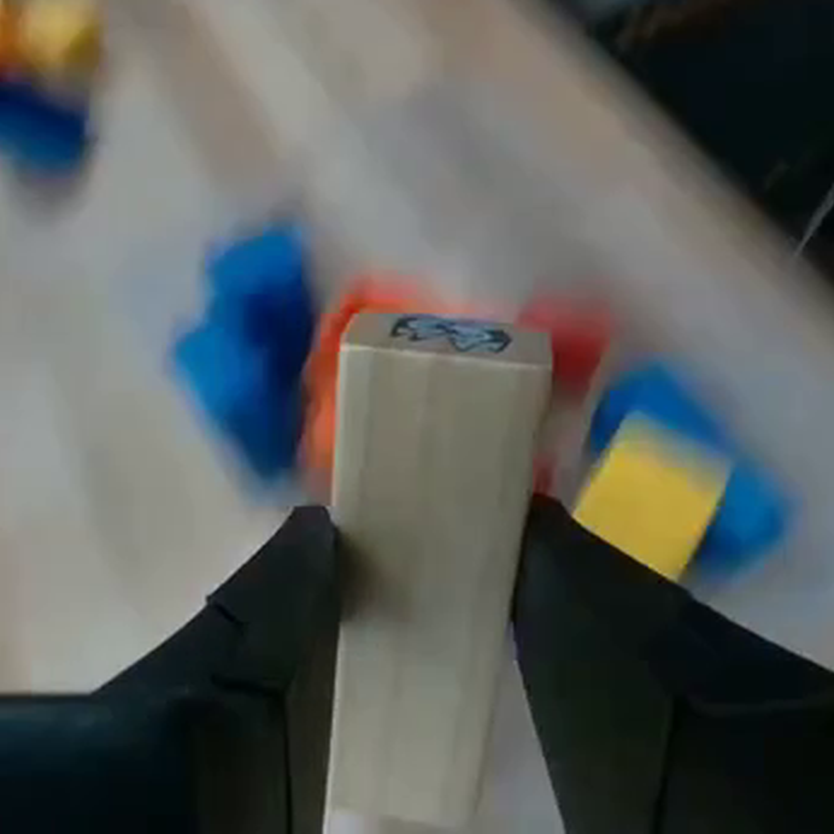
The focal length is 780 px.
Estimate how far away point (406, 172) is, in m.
0.34
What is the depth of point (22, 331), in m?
0.33
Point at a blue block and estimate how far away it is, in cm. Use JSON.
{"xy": [251, 403], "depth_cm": 22.7}
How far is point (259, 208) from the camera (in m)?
0.34
